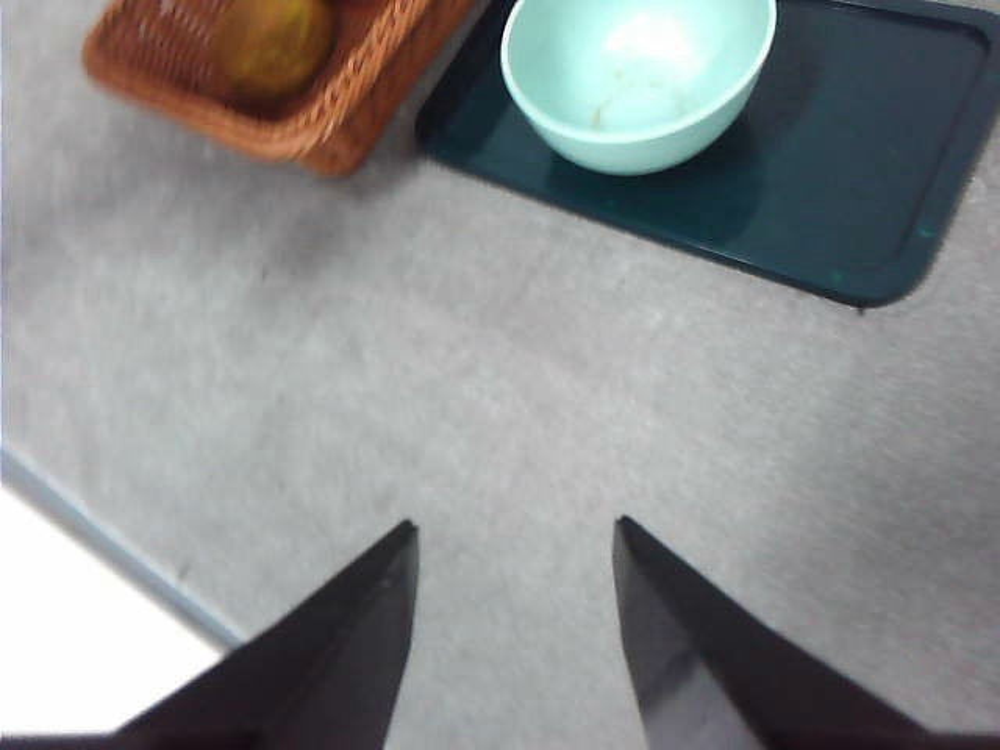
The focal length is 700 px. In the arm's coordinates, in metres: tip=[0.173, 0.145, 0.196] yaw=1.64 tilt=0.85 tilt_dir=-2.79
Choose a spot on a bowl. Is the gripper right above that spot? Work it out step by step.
Bowl: pixel (627, 85)
Spot straight below the gripper: (647, 632)
Gap right in the image ≈ 0.011 m (as if seen from straight overhead; perspective puts the point's pixel left of the landing spot)
Gap up in the image ≈ 0.268 m
Image right, in the arm's axes = (cos(yaw), sin(yaw)) = (cos(1.64), sin(1.64)) = (-0.069, 0.998)
Image up, in the arm's axes = (-sin(yaw), cos(yaw)) = (-0.998, -0.069)
Move = gap right · image right + gap up · image up = 0.011 · (-0.069, 0.998) + 0.268 · (-0.998, -0.069) = (-0.268, -0.008) m
Target = tip + move = (0.173, 0.145) + (-0.268, -0.008) = (-0.095, 0.137) m
Distance to move = √((-0.268)² + (-0.008)²) = 0.268 m
Lined up (within 0.02 m)? 0.268 ≥ 0.02, so no
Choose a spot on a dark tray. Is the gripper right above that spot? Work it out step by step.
Dark tray: pixel (828, 191)
Spot straight below the gripper: (647, 632)
Gap right in the image ≈ 0.096 m
Gap up in the image ≈ 0.187 m
Image right, in the arm's axes = (cos(yaw), sin(yaw)) = (cos(1.64), sin(1.64)) = (-0.069, 0.998)
Image up, in the arm's axes = (-sin(yaw), cos(yaw)) = (-0.998, -0.069)
Move = gap right · image right + gap up · image up = 0.096 · (-0.069, 0.998) + 0.187 · (-0.998, -0.069) = (-0.193, 0.083) m
Target = tip + move = (0.173, 0.145) + (-0.193, 0.083) = (-0.020, 0.228) m
Distance to move = √((-0.193)² + 0.083²) = 0.210 m
Lined up (within 0.02 m)? 0.210 ≥ 0.02, so no
